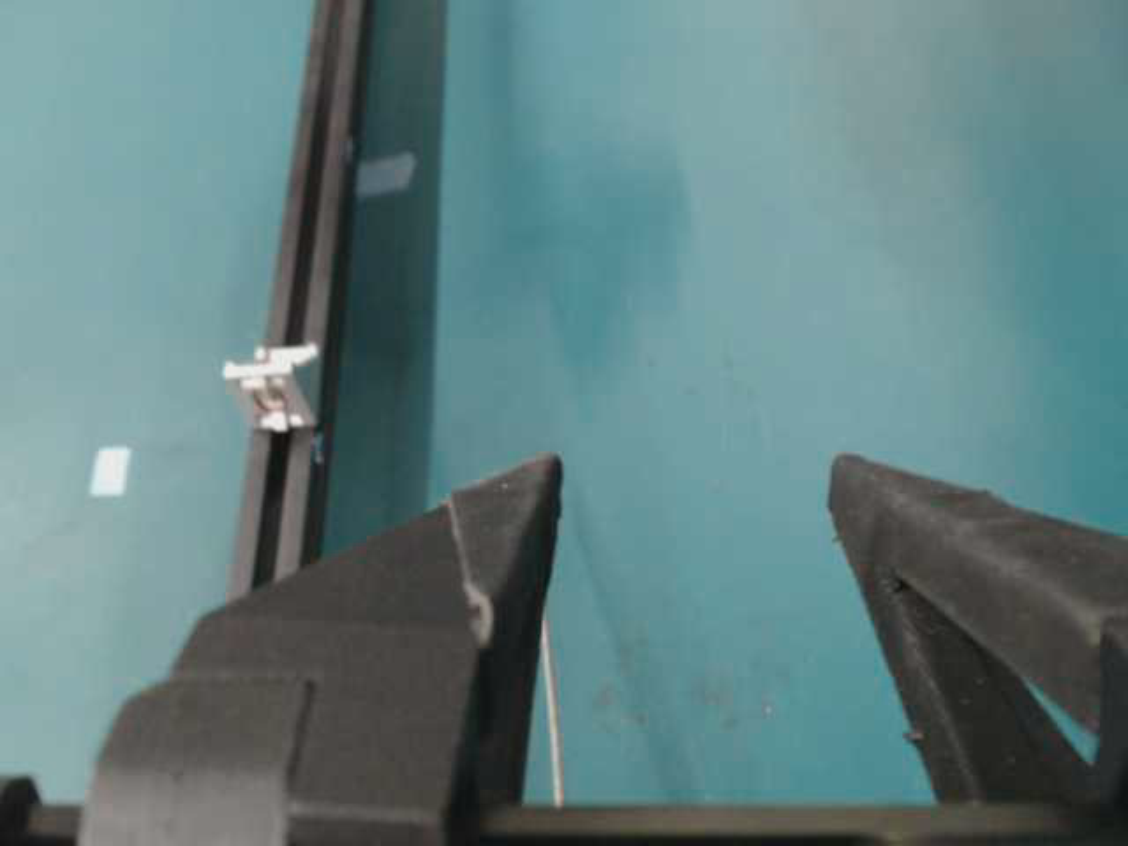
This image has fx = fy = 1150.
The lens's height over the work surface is 12.2 inches.
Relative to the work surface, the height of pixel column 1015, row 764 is 8.1 inches.
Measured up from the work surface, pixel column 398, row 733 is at 9.9 inches.
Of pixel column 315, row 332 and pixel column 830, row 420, pixel column 830, row 420 is lower.
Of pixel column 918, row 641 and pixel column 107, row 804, pixel column 107, row 804 is higher.
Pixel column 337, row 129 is 1.3 inches above the work surface.
